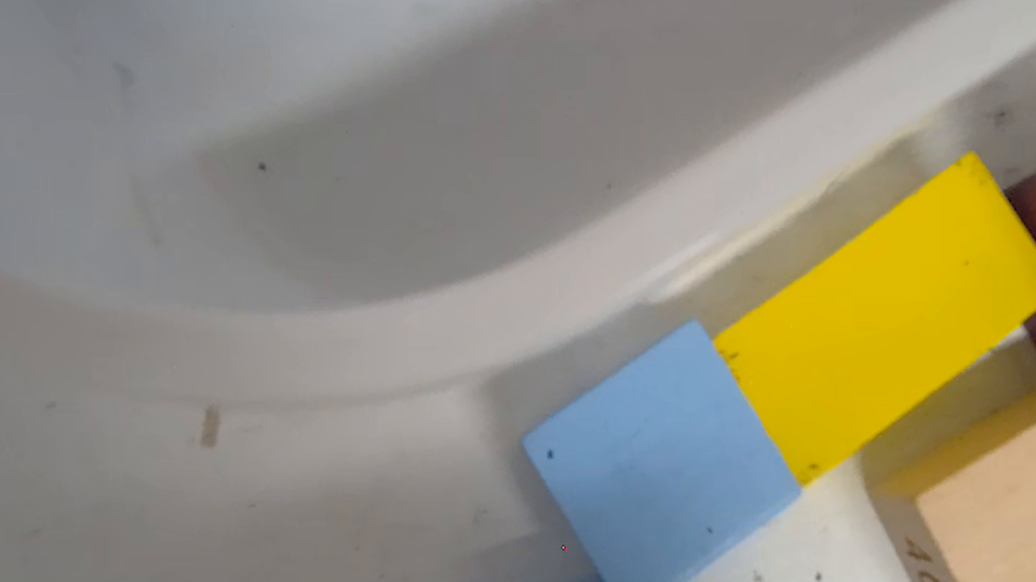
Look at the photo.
Tell me: right or left, which way does the yellow block at (932, 286) have to move to be centred across the width of the photo? Return JSON.
=> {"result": "left"}
Does the yellow block at (932, 286) exceed the width that fits between gripper fingers opened to 60 millimetres? Return JSON.
=> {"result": false}
